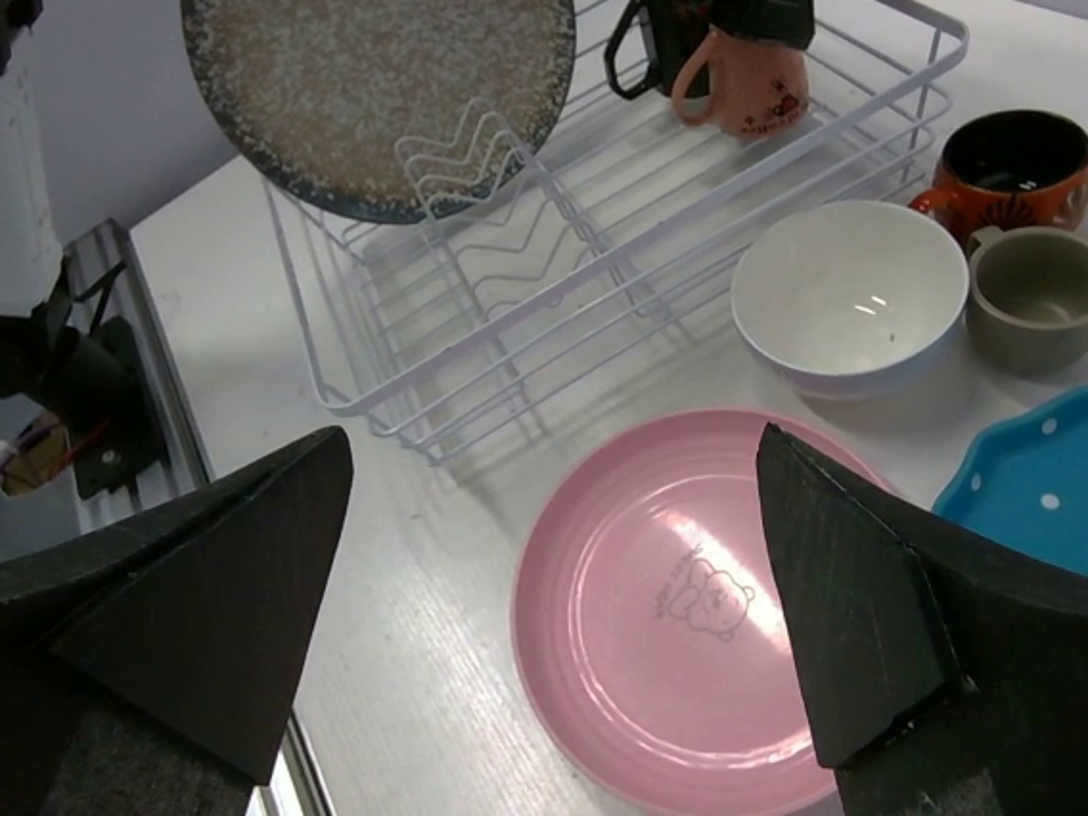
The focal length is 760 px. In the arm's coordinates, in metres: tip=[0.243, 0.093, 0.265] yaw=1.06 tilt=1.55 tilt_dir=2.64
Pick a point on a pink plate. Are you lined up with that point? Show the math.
Pink plate: pixel (650, 638)
Going straight down, the gripper lands at: (741, 728)
Gap right in the picture ≈ -0.040 m
Gap up in the picture ≈ 0.044 m
Picture right, in the arm's axes = (cos(yaw), sin(yaw)) = (cos(1.06), sin(1.06)) = (0.489, 0.872)
Picture up, in the arm's axes = (-sin(yaw), cos(yaw)) = (-0.872, 0.489)
Move = gap right · picture right + gap up · picture up = -0.040 · (0.489, 0.872) + 0.044 · (-0.872, 0.489) = (-0.058, -0.013) m
New position = tip + move = (0.243, 0.093) + (-0.058, -0.013) = (0.185, 0.080) m
Length of the move = √((-0.058)² + (-0.013)²) = 0.059 m
Lined up (within 0.02 m)? 0.059 ≥ 0.02, so no
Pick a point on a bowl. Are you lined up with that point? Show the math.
Bowl: pixel (851, 290)
Going straight down, the gripper lands at: (741, 728)
Gap right in the picture ≈ 0.094 m
Gap up in the picture ≈ 0.218 m
Picture right, in the arm's axes = (cos(yaw), sin(yaw)) = (cos(1.06), sin(1.06)) = (0.489, 0.872)
Picture up, in the arm's axes = (-sin(yaw), cos(yaw)) = (-0.872, 0.489)
Move = gap right · picture right + gap up · picture up = 0.094 · (0.489, 0.872) + 0.218 · (-0.872, 0.489) = (-0.144, 0.189) m
New position = tip + move = (0.243, 0.093) + (-0.144, 0.189) = (0.099, 0.282) m
Length of the move = √((-0.144)² + 0.189²) = 0.238 m
Lined up (within 0.02 m)? 0.238 ≥ 0.02, so no
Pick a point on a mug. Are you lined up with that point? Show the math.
Mug: pixel (757, 77)
Going straight down, the gripper lands at: (741, 728)
Gap right in the picture ≈ 0.071 m
Gap up in the picture ≈ 0.383 m
Picture right, in the arm's axes = (cos(yaw), sin(yaw)) = (cos(1.06), sin(1.06)) = (0.489, 0.872)
Picture up, in the arm's axes = (-sin(yaw), cos(yaw)) = (-0.872, 0.489)
Move = gap right · picture right + gap up · picture up = 0.071 · (0.489, 0.872) + 0.383 · (-0.872, 0.489) = (-0.299, 0.249) m
New position = tip + move = (0.243, 0.093) + (-0.299, 0.249) = (-0.056, 0.342) m
Length of the move = √((-0.299)² + 0.249²) = 0.389 m
Lined up (within 0.02 m)? 0.389 ≥ 0.02, so no
